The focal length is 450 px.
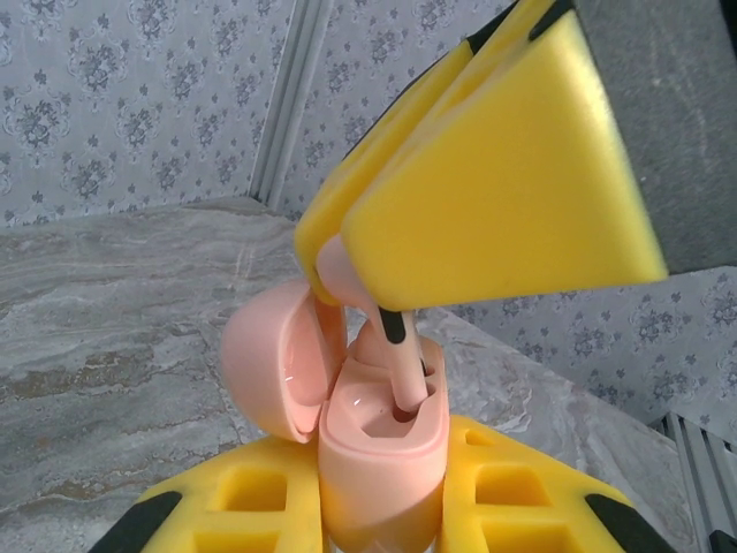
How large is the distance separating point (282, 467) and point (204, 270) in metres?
0.485

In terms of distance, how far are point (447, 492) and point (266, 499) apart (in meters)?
0.028

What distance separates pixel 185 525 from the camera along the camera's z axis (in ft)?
0.183

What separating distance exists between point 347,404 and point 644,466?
553 millimetres

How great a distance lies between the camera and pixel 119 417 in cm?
31.9

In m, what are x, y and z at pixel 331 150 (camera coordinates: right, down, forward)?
(-0.059, -0.210, 0.752)

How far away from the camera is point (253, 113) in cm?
72.8

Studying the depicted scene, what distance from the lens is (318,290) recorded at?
73mm

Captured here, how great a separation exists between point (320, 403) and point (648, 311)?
63.6cm

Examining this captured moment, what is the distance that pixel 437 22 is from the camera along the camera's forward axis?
619 mm

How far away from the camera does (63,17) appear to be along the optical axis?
434mm

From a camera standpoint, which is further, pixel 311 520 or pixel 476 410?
pixel 476 410

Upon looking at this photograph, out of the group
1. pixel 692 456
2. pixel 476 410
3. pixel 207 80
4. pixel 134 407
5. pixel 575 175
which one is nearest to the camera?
pixel 575 175

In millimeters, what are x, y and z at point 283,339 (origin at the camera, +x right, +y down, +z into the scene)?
(-12, 9, 64)

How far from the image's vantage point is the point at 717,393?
0.573 metres

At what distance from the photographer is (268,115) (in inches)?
29.79

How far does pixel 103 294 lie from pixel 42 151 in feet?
0.602

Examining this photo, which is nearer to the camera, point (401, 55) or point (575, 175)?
point (575, 175)

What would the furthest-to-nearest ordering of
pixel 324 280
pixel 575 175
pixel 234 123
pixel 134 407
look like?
pixel 234 123 > pixel 134 407 > pixel 324 280 > pixel 575 175

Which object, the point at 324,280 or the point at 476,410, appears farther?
the point at 476,410

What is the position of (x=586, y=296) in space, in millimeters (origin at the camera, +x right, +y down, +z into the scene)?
(303, 27, 618)

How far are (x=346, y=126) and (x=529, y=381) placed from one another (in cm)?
47.2

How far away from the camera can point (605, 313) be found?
61.1cm
